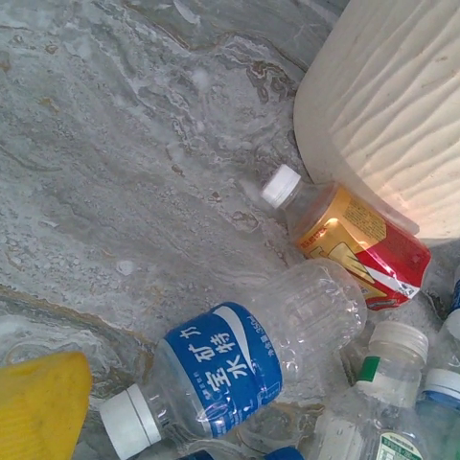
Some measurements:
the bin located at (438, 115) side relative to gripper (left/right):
right
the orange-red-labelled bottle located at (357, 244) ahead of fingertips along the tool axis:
0.161 m
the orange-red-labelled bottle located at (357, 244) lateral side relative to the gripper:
right
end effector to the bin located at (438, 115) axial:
0.146 m
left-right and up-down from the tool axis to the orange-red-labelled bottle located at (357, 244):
right: 0.057 m; down: 0.049 m
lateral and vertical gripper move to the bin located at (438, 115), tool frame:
right: 0.090 m; up: 0.040 m
